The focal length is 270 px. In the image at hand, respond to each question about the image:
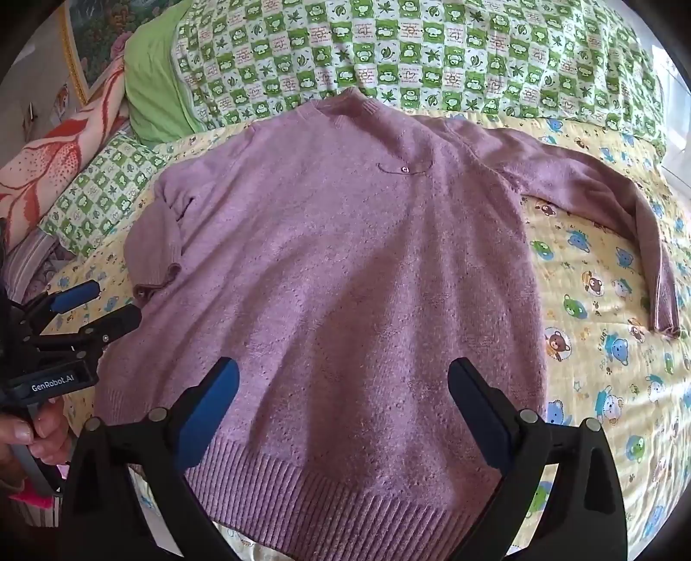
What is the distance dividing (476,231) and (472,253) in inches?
1.27

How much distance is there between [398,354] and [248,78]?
56.1cm

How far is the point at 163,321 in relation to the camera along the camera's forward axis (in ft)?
0.776

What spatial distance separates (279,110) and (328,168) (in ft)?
0.882

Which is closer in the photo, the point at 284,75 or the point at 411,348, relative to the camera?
the point at 411,348

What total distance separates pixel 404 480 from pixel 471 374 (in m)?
0.082

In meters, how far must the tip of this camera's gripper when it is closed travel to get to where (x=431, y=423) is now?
0.073

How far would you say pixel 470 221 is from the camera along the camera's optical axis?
9.78 inches

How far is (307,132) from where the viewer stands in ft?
1.268

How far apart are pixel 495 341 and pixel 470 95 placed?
1.438 ft

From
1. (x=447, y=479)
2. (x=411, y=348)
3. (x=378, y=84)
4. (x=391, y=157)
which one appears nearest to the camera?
(x=447, y=479)

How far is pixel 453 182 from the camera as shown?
0.286 metres

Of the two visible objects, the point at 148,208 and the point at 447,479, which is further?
the point at 148,208

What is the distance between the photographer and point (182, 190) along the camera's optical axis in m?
0.368

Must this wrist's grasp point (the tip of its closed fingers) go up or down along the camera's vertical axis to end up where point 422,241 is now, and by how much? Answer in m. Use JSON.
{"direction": "up", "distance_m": 0.079}

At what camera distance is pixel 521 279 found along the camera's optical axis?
0.605 feet

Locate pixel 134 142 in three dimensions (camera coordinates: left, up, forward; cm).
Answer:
(54.6, 37.4, 46.3)

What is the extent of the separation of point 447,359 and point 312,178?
27.7cm

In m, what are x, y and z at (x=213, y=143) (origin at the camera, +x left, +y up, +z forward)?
(0.279, 0.306, 0.470)

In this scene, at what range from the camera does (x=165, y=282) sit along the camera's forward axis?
0.848ft

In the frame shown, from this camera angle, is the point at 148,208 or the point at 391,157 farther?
the point at 148,208

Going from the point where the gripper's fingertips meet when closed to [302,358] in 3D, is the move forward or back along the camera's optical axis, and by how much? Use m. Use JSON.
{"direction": "forward", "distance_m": 0.070}

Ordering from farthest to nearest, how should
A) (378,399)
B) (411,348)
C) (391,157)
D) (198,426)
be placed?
(391,157) > (411,348) > (378,399) > (198,426)

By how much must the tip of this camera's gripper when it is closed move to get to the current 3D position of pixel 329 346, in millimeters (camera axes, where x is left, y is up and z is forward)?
(11, -12, 76)

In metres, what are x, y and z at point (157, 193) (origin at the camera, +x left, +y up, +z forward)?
(0.352, 0.174, 0.395)

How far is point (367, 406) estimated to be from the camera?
6.02 inches

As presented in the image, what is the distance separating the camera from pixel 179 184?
37.7 centimetres
